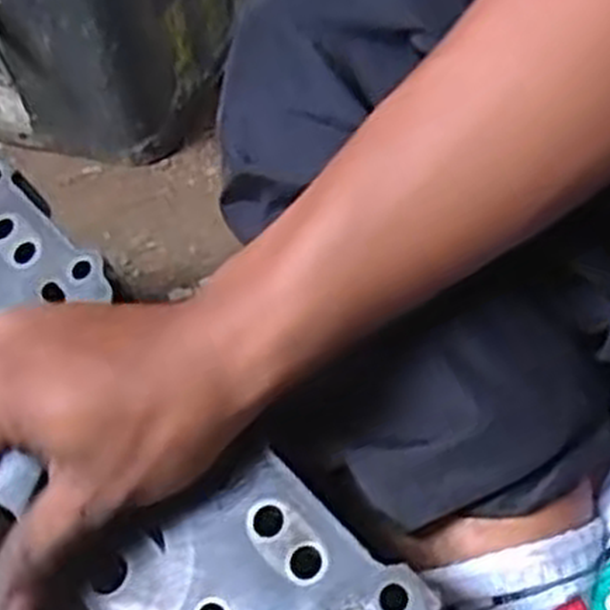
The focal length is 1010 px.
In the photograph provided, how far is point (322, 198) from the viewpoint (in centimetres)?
36.6

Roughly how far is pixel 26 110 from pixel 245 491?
479 mm

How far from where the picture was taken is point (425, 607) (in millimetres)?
347

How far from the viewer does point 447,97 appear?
350mm

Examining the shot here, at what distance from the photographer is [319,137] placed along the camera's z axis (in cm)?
43.0

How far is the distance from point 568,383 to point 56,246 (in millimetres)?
240

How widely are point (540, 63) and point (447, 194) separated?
2.13 inches

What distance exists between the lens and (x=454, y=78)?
35.0 cm

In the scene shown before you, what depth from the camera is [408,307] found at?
14.96 inches

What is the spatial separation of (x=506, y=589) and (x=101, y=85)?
46.9 cm

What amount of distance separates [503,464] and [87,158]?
493mm

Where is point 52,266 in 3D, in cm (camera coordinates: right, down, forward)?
(-11.8, -1.8, 47.1)

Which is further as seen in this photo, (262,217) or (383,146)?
(262,217)

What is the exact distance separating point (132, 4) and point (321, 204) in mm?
382

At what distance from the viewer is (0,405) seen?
34.9 cm

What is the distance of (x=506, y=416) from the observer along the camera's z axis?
0.394m

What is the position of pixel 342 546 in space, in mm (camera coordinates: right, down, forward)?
(13, 87, 365)

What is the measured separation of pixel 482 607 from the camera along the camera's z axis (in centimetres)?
39.9

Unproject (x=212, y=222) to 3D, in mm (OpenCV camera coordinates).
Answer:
(-65, -58, 711)

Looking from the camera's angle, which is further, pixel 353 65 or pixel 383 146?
pixel 353 65
